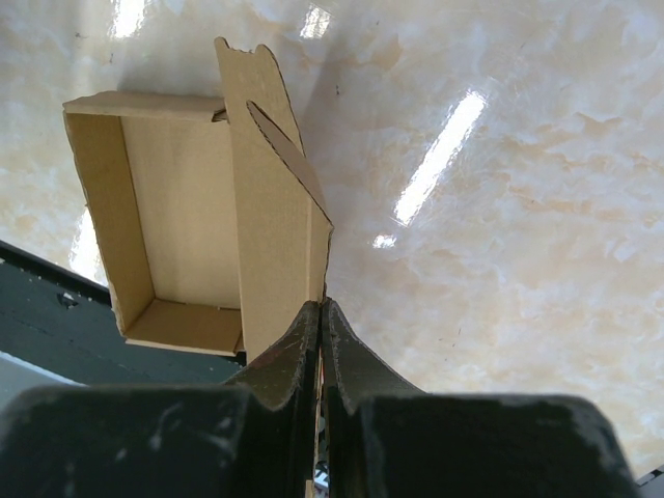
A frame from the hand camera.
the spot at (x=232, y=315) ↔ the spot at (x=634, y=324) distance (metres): 0.330
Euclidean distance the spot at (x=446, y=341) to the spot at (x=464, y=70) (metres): 0.218
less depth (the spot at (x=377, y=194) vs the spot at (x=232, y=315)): spot at (x=377, y=194)
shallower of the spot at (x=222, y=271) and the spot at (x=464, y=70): spot at (x=464, y=70)
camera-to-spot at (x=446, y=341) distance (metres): 0.354
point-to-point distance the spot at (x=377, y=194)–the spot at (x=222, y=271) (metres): 0.142
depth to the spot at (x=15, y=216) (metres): 0.337
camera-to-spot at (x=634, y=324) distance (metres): 0.325
